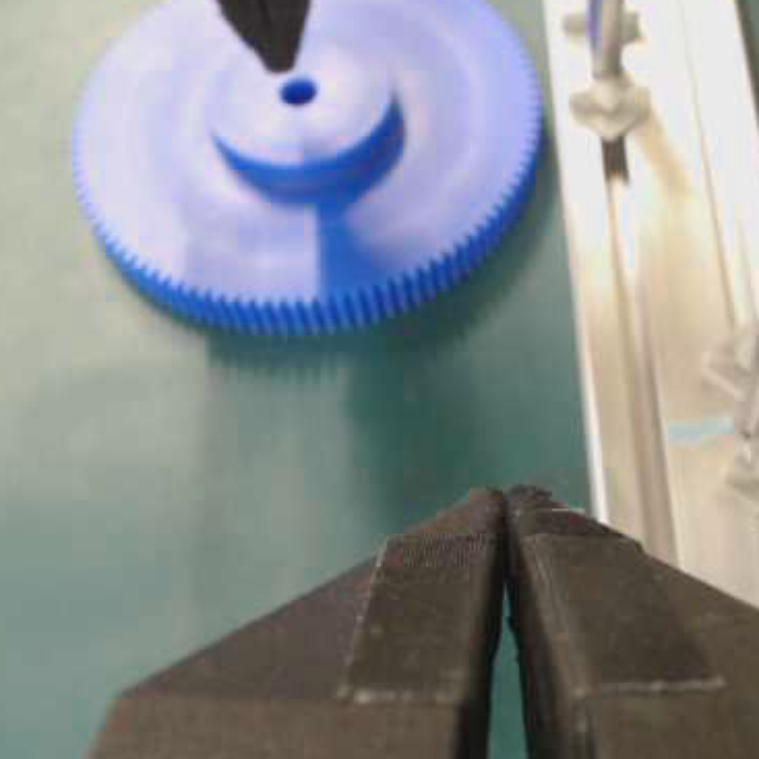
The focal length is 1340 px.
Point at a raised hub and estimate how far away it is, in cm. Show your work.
Position in the image: (307, 116)
Edges: (73, 152), (534, 152)
Span in the image = 534 - 73 = 461 px
Physical span ≈ 14.6 cm
Distance = focal length * physical span / span in the image = 1340 * 14.6 / 461 = 42.4 cm
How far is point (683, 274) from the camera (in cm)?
38.4
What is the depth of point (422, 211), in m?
0.402
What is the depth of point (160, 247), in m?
0.404
